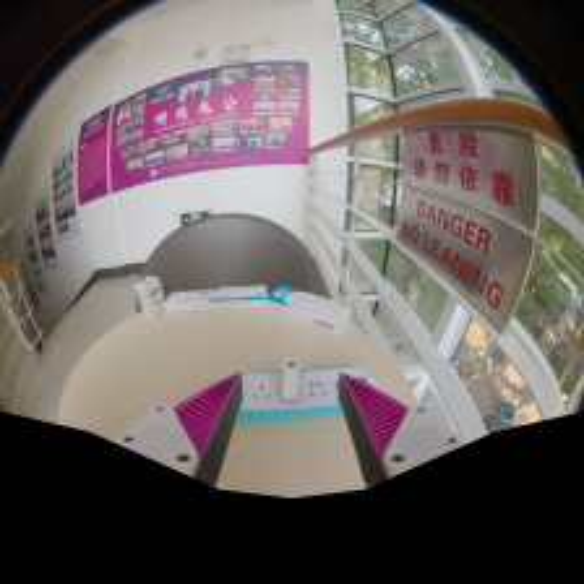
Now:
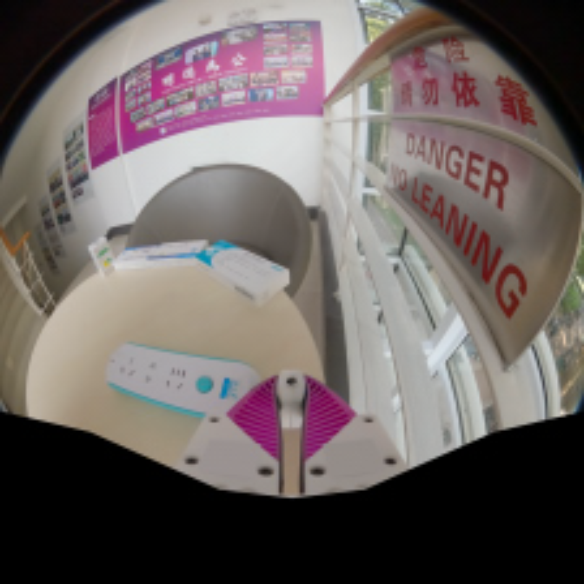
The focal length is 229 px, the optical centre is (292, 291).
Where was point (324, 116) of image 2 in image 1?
[309, 164]
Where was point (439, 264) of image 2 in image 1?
[450, 290]
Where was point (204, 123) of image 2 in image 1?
[194, 169]
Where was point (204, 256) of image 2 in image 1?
[275, 299]
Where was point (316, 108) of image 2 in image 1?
[301, 156]
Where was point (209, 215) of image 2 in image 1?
[219, 262]
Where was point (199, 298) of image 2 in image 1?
[284, 332]
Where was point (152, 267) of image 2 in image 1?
[217, 308]
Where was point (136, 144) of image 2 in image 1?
[126, 184]
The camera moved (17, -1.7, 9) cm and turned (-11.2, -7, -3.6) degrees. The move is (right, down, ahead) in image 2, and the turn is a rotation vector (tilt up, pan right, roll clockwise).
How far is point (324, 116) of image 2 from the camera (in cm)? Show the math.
In image 1: (309, 164)
Lens distortion: too large to triangulate
Estimated depth ~ 142.0 cm
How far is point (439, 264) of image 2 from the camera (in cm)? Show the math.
In image 1: (450, 290)
Lens distortion: too large to triangulate
Estimated depth ~ 21.2 cm
